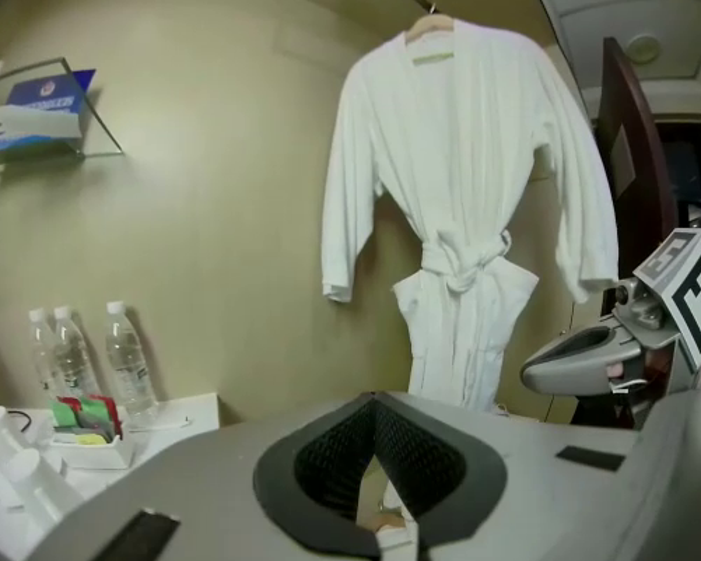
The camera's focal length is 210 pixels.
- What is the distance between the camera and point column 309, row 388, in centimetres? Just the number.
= 50.7
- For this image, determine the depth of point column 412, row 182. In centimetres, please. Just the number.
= 36.7
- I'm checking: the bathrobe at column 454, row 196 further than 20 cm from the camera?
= yes
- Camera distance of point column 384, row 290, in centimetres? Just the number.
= 61.8
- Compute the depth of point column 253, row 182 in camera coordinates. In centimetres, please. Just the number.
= 40.9
